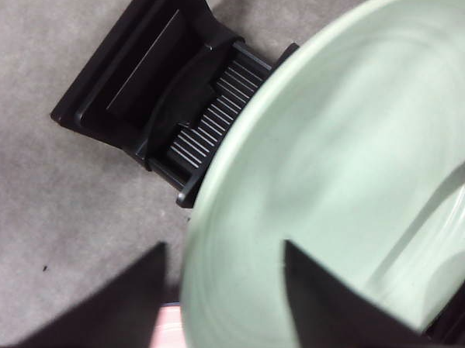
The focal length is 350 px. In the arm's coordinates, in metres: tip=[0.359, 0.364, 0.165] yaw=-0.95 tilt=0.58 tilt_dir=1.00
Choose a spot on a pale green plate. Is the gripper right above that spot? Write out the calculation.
Pale green plate: at (334, 160)
Where the gripper would land: (225, 252)
Offset right in the image ≈ 0.041 m
Offset up in the image ≈ 0.038 m
Image right, in the arm's axes = (cos(yaw), sin(yaw)) = (cos(-0.95), sin(-0.95)) = (0.582, -0.813)
Image up, in the arm's axes = (-sin(yaw), cos(yaw)) = (0.813, 0.582)
Move = offset right × image right + offset up × image up = 0.041 × (0.582, -0.813) + 0.038 × (0.813, 0.582) = (0.055, -0.011) m
Target = tip + move = (0.359, 0.364) + (0.055, -0.011) = (0.414, 0.353) m
Length of the move = √(0.055² + (-0.011)²) = 0.056 m
Lined up (within 0.02 m)? 0.056 ≥ 0.02, so no
